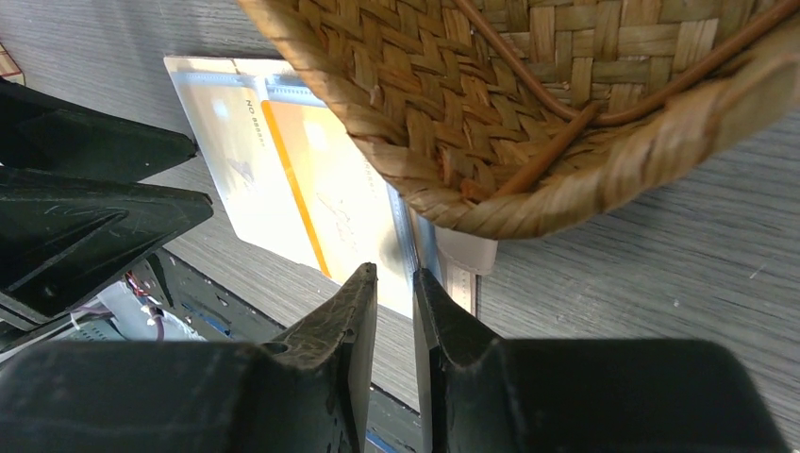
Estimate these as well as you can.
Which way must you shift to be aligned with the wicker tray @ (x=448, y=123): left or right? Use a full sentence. For alignment with the wicker tray, the direction of travel is right.
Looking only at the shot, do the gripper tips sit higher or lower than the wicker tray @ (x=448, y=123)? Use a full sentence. In the shot, the gripper tips appear lower than the wicker tray @ (x=448, y=123).
